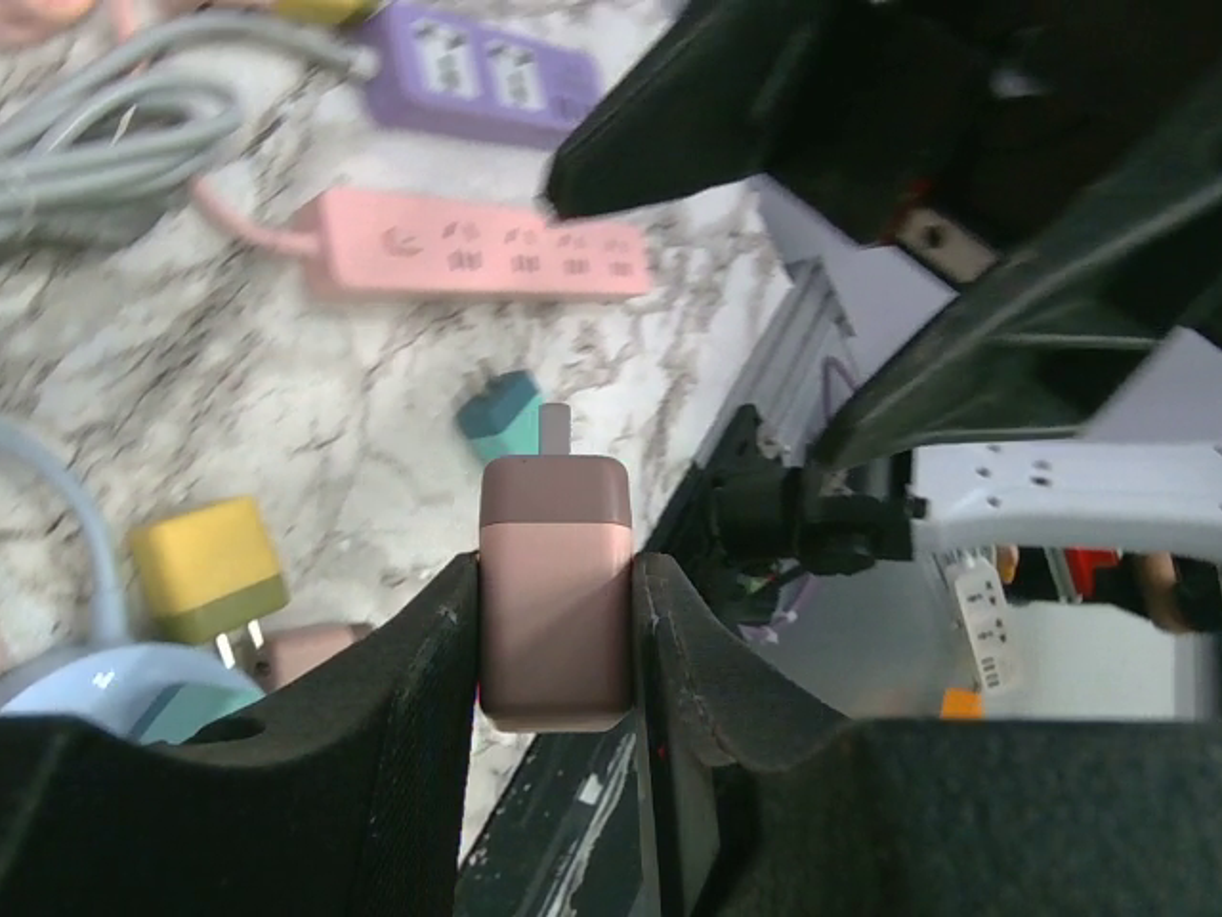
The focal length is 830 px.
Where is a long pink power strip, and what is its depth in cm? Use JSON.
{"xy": [403, 243], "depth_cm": 36.9}
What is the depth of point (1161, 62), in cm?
15.6
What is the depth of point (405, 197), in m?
0.373
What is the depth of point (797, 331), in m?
0.728
